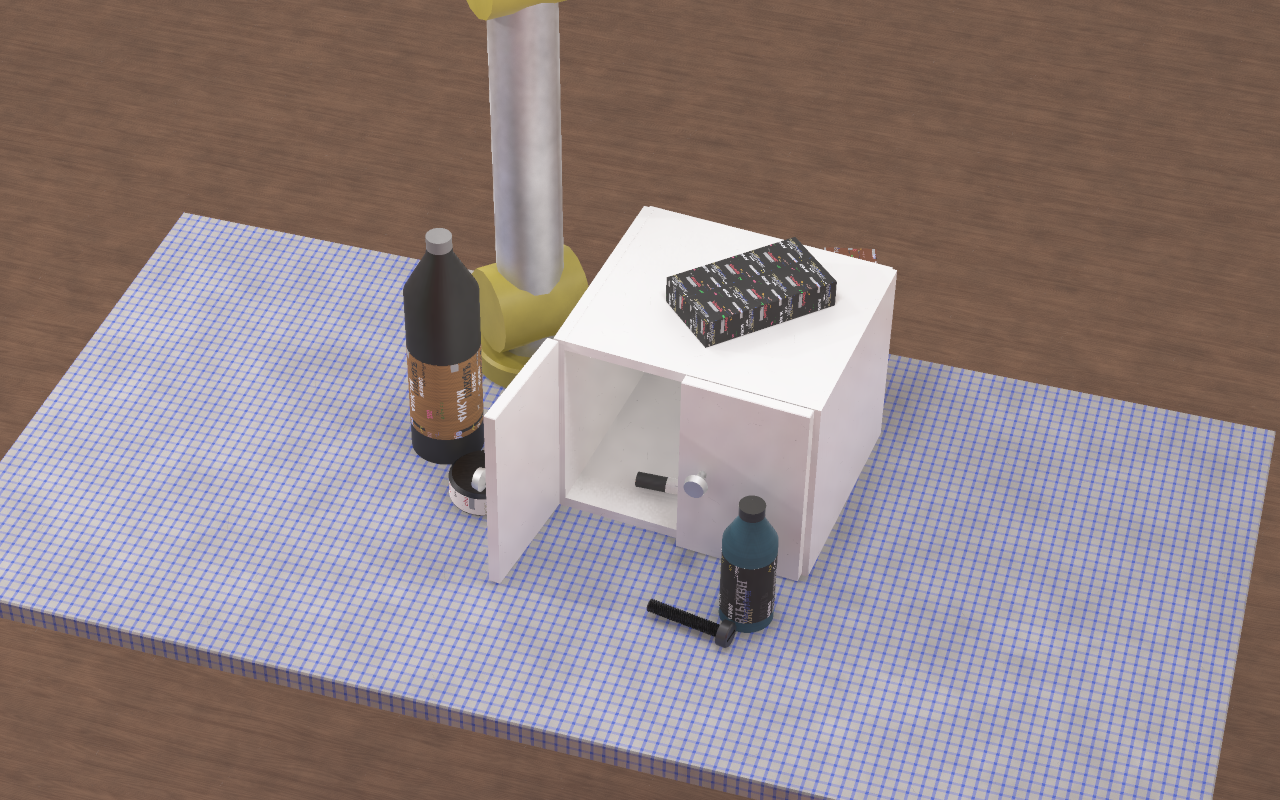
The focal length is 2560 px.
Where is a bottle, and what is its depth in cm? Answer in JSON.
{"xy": [749, 568], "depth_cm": 280.4}
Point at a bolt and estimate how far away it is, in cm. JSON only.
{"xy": [696, 622], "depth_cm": 285.3}
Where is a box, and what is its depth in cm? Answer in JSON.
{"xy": [750, 291], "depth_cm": 287.3}
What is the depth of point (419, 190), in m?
4.965
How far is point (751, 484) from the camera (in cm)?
286.3
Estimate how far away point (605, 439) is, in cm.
309.4
